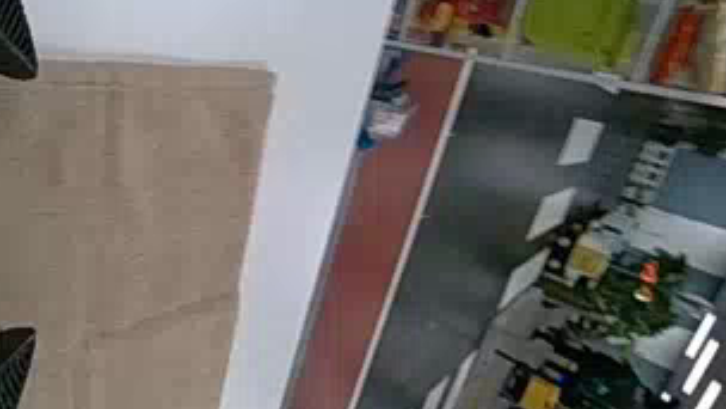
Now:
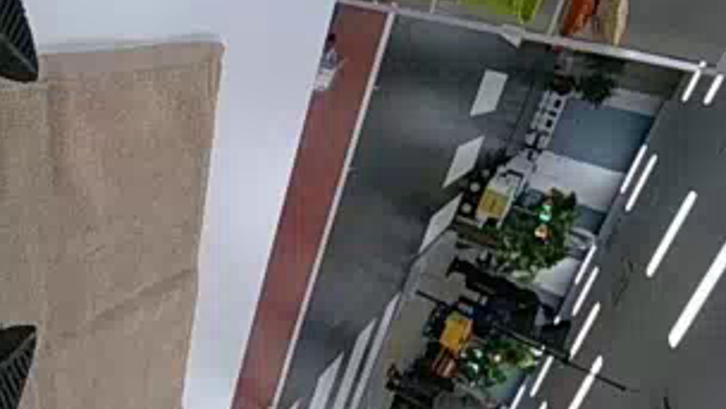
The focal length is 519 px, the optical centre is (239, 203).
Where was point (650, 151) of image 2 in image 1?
out of view
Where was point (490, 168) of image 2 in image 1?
[582, 222]
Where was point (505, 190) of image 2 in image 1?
[600, 246]
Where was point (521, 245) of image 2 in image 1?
[620, 308]
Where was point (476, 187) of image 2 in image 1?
[565, 242]
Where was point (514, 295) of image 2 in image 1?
[610, 367]
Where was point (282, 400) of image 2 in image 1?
out of view
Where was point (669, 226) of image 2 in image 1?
out of view
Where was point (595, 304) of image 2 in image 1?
[712, 384]
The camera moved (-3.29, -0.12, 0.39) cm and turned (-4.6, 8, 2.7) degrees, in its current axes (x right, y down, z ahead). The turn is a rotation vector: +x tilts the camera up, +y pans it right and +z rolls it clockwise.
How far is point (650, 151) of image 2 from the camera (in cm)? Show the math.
Same point in image 1: out of view, so can't triangulate
Depth ≈ 907.2 cm
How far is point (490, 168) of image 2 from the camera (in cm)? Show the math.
Same point in image 1: (582, 222)
Lens distortion: small
With the camera's turn undone = (582, 222) rotated by (4.6, -8, -2.7) degrees = (486, 167)
Shift in x = 486 - 490 = -4 px, too small to triangulate
Depth ≈ 860.5 cm
